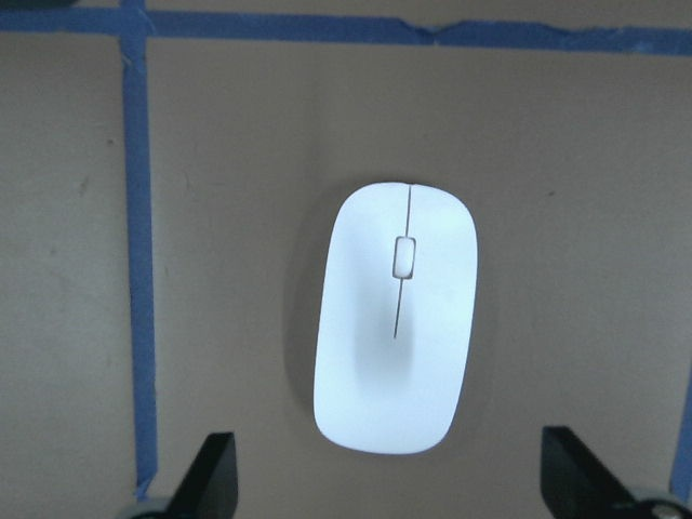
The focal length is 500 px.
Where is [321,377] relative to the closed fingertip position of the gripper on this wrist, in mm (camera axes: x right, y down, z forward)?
(-22, -11, 37)

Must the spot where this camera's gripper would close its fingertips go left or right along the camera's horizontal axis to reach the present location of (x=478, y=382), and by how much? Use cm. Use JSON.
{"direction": "right", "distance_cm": 4.5}

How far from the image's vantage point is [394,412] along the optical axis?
0.661 ft

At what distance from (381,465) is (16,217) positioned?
0.622ft

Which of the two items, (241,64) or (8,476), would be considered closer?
(241,64)

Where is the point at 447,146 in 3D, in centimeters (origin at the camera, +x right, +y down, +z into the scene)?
(3.9, -4.5, 19.9)

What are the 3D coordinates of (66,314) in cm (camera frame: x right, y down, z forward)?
(-12.2, 2.4, 21.7)

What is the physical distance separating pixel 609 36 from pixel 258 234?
0.512ft

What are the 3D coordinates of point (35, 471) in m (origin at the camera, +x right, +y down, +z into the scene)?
(-0.145, 0.099, 0.232)

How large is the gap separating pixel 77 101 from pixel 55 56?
18 mm

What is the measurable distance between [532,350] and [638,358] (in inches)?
1.79

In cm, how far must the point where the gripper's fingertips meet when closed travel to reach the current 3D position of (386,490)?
8.3

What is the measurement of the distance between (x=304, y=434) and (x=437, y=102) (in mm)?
152

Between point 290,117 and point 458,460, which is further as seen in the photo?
point 458,460

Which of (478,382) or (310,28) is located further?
(478,382)

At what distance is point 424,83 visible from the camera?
0.195m

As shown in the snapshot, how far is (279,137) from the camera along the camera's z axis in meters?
0.201

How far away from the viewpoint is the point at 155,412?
0.224 meters

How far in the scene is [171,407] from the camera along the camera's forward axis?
224 millimetres

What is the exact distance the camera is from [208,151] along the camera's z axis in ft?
0.664

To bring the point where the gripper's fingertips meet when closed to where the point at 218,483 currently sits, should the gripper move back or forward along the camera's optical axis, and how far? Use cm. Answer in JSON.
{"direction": "back", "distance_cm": 3.3}

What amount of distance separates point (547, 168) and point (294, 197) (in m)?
0.102

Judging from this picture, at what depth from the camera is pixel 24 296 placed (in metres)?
0.216

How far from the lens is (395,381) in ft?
0.649

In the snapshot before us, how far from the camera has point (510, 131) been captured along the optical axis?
198mm
